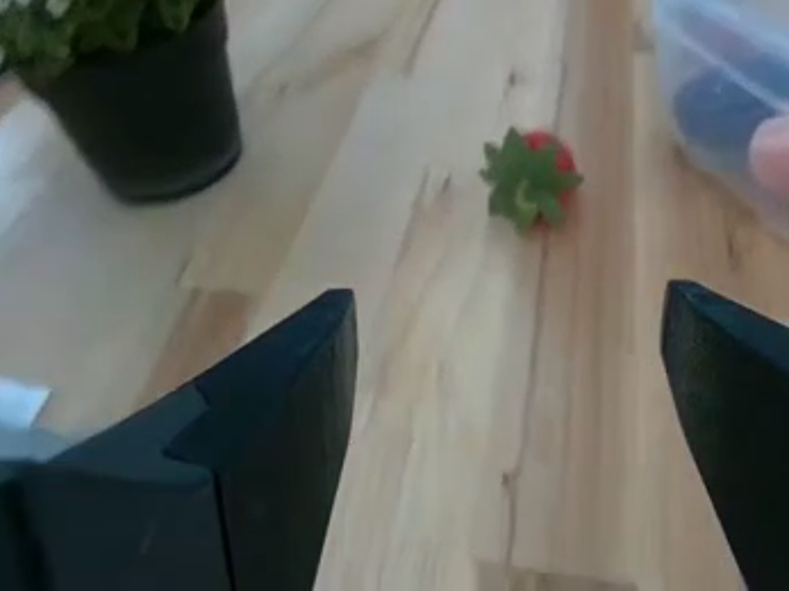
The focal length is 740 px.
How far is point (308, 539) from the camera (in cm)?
8.2
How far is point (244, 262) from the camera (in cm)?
28.6
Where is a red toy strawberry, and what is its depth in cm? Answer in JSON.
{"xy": [533, 178], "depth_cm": 27.2}
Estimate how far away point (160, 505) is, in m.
0.049
